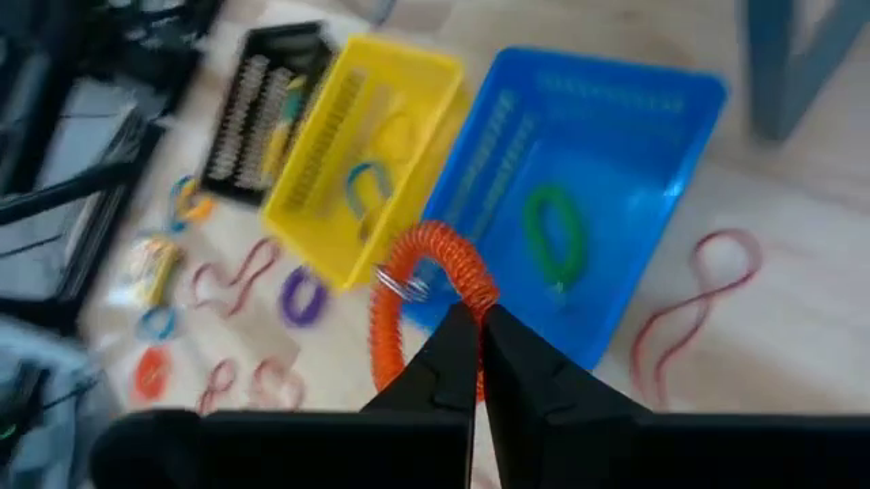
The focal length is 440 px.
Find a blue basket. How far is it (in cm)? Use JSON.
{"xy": [590, 127], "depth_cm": 25.2}
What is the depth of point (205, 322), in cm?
44.1
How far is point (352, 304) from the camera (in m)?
0.336
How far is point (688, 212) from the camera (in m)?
0.223
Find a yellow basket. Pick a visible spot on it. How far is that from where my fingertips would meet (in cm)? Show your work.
Where the fingertips would meet: at (478, 321), depth: about 10.9 cm
Yellow basket: at (388, 114), depth: about 34.9 cm
Forward = object depth - fingertip depth = 34.9 - 10.9 = 24.0 cm
Right of the fingertips: about -4.8 cm
Down from the fingertips: about -12.3 cm
Straight-line distance = sqrt(forward^2 + right^2 + down^2) = sqrt(24.0^2 + (-4.8)^2 + (-12.3)^2) = 27.4 cm
